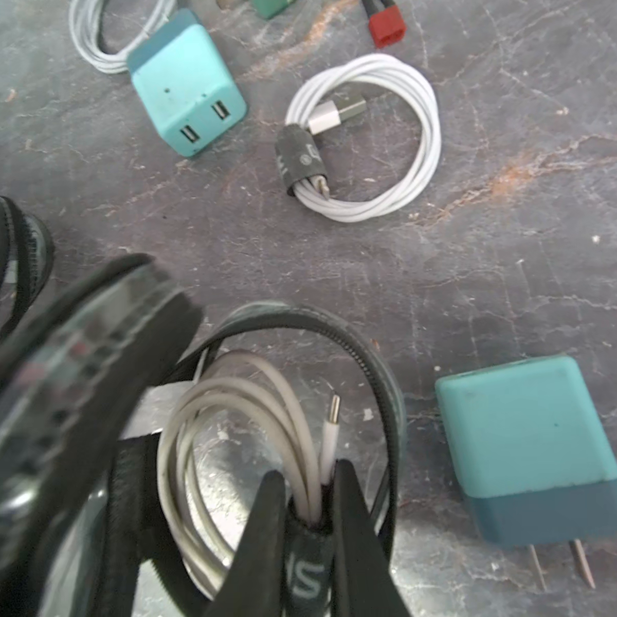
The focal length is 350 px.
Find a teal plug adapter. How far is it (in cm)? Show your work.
Pixel: (179, 71)
Endpoints: (144, 105), (224, 62)
Size in pixels = √((224 - 144)² + (105 - 62)²) = 91 px
Real size ≈ 4.1 cm
Depth = focal length × real size / size in pixels = 350 × 4.1 / 91 = 15.8 cm
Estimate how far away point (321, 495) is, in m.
0.085
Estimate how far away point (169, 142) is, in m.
0.162
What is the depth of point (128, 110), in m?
0.194
